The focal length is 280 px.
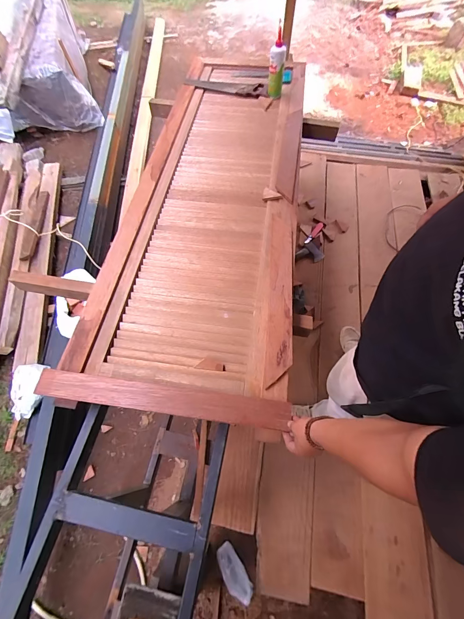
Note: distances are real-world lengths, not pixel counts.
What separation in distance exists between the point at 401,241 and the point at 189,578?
1682mm

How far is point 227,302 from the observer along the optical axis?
84.1 centimetres

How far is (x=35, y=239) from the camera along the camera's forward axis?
1936mm

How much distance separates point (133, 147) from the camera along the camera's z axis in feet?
7.834

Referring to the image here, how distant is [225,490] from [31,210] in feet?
7.238

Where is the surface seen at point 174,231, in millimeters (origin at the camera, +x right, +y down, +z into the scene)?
(-196, -266, 958)

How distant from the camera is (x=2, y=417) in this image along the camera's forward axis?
1.644 meters

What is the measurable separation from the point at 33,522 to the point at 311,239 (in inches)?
74.38

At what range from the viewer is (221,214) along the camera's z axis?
1.004 m

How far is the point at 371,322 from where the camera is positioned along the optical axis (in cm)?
47.6

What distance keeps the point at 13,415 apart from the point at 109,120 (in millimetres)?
2248

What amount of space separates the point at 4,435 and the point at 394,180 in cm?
280.5

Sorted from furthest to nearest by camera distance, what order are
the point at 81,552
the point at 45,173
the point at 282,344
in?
the point at 45,173, the point at 81,552, the point at 282,344

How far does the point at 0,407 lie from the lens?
1664mm

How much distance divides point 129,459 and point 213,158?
1.683 m

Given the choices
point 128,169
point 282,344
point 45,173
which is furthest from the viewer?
point 128,169

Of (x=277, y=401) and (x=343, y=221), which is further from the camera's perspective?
(x=343, y=221)

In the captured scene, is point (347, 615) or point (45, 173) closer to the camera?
point (347, 615)

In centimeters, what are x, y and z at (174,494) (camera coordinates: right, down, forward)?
(-31.9, 103.7, 158.7)

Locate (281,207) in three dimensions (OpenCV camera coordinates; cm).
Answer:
(17.4, -35.6, 99.1)

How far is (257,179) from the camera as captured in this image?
1102 millimetres

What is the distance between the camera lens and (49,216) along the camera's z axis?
2.050 metres
